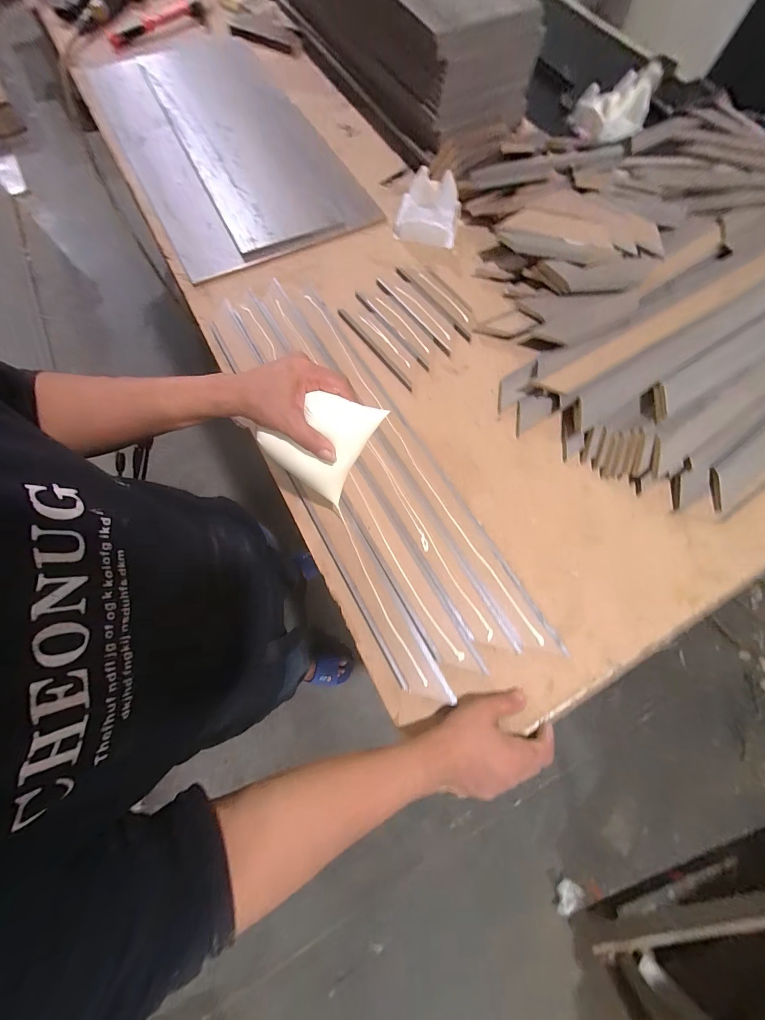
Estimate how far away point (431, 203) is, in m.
0.61
